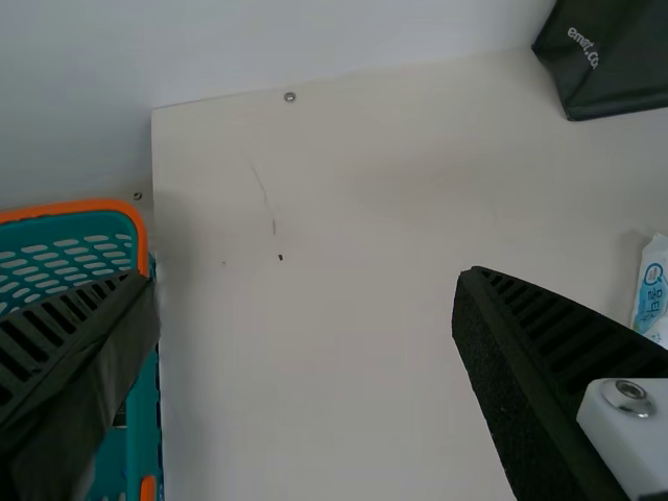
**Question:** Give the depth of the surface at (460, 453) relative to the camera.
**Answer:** The camera sees the surface at (460, 453) at a depth of 13.5 inches.

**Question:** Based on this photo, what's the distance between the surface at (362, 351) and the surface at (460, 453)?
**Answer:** Going straight from the surface at (362, 351) to the surface at (460, 453) covers 4.6 inches.

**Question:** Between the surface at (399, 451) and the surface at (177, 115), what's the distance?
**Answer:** A string stretched from the surface at (399, 451) to the surface at (177, 115) would measure 17.1 inches.

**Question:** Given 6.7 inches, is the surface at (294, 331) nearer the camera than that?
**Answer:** no

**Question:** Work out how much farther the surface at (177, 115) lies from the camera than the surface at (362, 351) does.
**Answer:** Along the optical axis, the surface at (177, 115) is offset behind the surface at (362, 351) by 4.3 inches.

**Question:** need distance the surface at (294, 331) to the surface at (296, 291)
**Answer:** The segment joining the surface at (294, 331) and the surface at (296, 291) has a length of 1.5 inches.

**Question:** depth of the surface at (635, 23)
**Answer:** The camera sees the surface at (635, 23) at a depth of 15.2 inches.

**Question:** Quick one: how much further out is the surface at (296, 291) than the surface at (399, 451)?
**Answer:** Relative to the camera, the surface at (296, 291) is deeper than the surface at (399, 451) by 2.2 inches.

